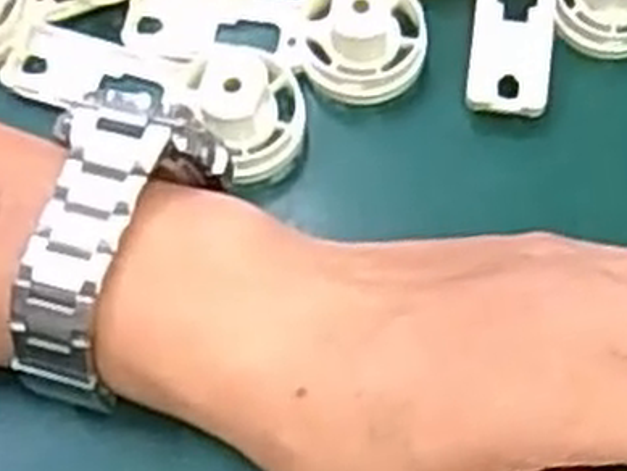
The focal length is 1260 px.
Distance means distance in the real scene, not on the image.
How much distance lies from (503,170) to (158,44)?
0.384ft

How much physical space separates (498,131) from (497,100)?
12mm

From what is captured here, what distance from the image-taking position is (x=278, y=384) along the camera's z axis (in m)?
0.304

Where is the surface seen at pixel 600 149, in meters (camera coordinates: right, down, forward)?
(0.088, -0.026, 0.381)

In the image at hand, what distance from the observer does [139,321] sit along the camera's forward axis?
309 millimetres

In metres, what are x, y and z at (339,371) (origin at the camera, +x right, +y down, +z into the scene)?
(0.006, 0.032, 0.300)

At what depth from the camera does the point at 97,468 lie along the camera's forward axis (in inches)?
13.78

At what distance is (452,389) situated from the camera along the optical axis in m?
0.287

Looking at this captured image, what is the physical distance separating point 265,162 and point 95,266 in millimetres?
80

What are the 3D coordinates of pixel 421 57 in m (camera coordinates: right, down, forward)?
(0.033, -0.054, 0.382)

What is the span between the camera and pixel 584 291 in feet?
0.975

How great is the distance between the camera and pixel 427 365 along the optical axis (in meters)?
0.291

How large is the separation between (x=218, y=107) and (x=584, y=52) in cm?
11.8

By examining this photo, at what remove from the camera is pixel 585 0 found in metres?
0.390

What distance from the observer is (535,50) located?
37.9 centimetres

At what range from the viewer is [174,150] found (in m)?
0.330
